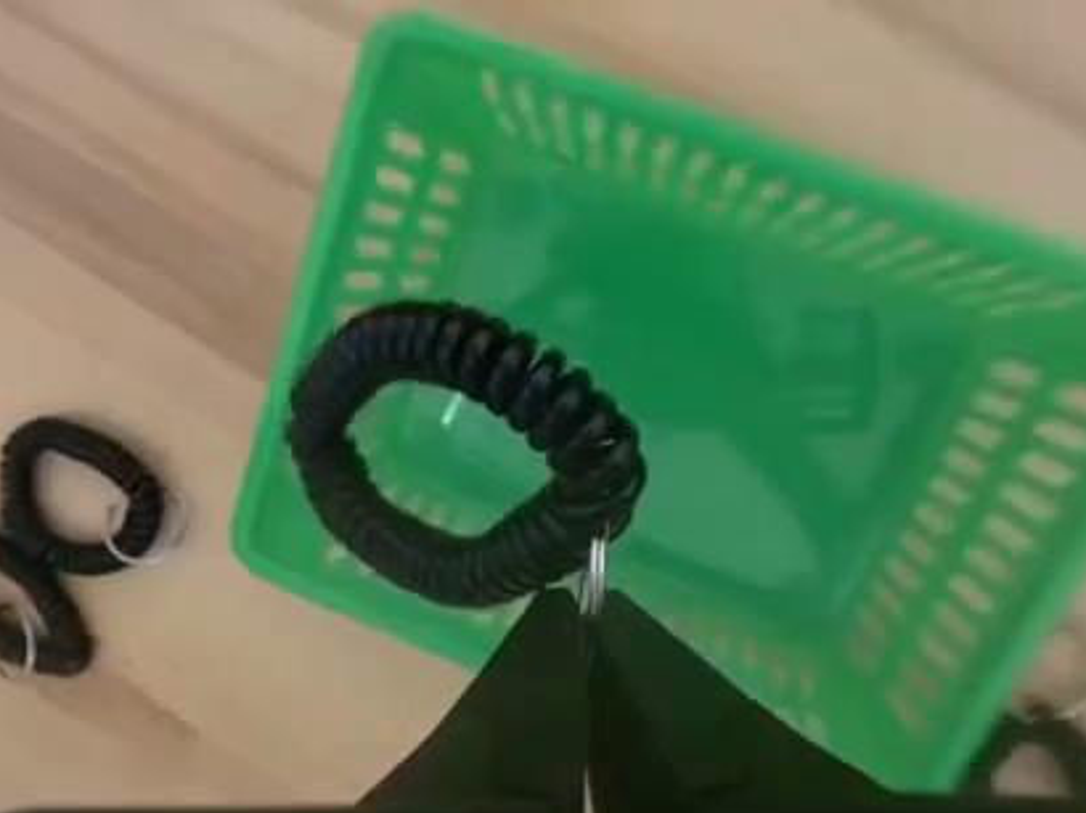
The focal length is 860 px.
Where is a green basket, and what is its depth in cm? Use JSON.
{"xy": [907, 382], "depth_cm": 20.0}
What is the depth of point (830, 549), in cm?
21.5
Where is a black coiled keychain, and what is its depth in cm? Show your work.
Position in the image: (430, 342)
Edge pixels: (337, 332), (573, 568)
Size in pixels = √((573 - 337)² + (568 - 332)²) = 334 px
Actual size ≈ 4.4 cm
Distance = focal length · actual size / size in pixels = 860 · 4.4 / 334 = 11.3 cm
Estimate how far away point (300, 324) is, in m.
0.165
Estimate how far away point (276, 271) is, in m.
0.222
